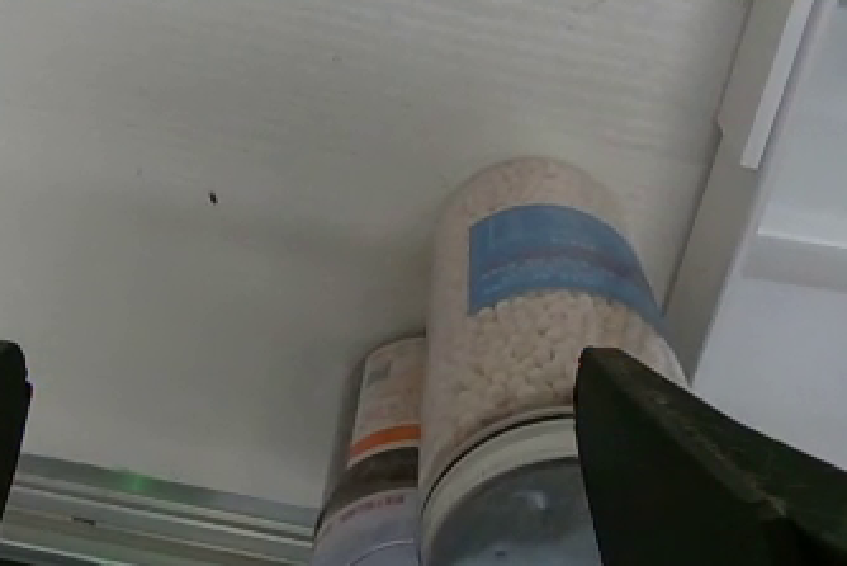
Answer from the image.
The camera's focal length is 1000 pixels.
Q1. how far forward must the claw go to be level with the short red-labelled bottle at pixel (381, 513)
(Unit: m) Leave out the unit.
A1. 0.025

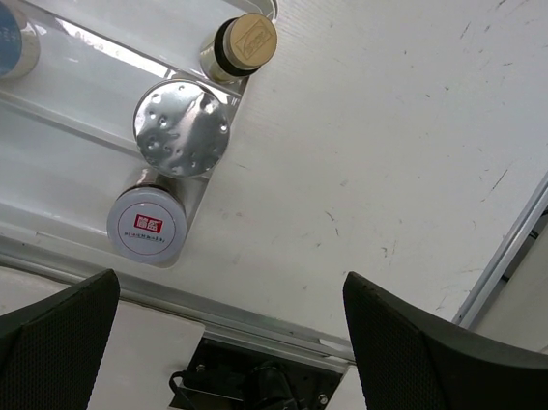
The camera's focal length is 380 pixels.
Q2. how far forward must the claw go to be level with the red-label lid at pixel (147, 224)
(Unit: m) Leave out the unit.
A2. 0.113

